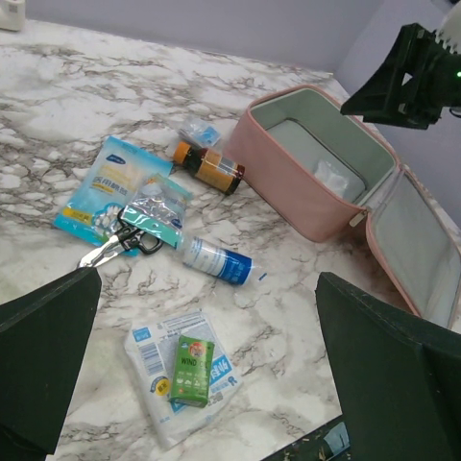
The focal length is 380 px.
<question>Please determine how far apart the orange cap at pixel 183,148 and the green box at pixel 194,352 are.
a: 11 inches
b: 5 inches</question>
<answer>a: 11 inches</answer>
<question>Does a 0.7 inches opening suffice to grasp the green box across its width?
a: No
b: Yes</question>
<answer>a: No</answer>
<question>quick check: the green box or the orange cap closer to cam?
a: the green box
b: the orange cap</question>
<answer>a: the green box</answer>
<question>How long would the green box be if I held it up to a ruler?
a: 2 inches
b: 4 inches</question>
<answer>a: 2 inches</answer>
